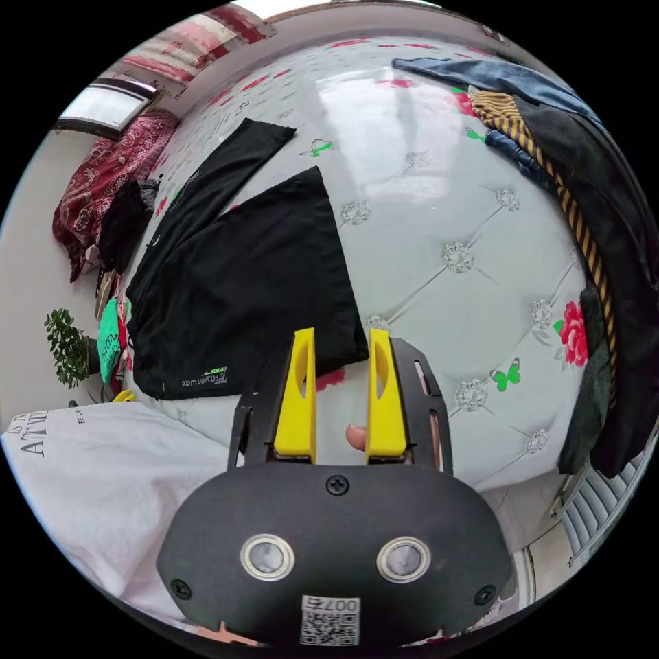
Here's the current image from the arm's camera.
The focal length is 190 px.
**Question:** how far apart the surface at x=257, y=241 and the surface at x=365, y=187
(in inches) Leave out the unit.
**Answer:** 7.8

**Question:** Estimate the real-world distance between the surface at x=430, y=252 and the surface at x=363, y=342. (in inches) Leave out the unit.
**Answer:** 5.7

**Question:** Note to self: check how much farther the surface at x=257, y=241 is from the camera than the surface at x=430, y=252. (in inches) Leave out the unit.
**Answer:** 3.3

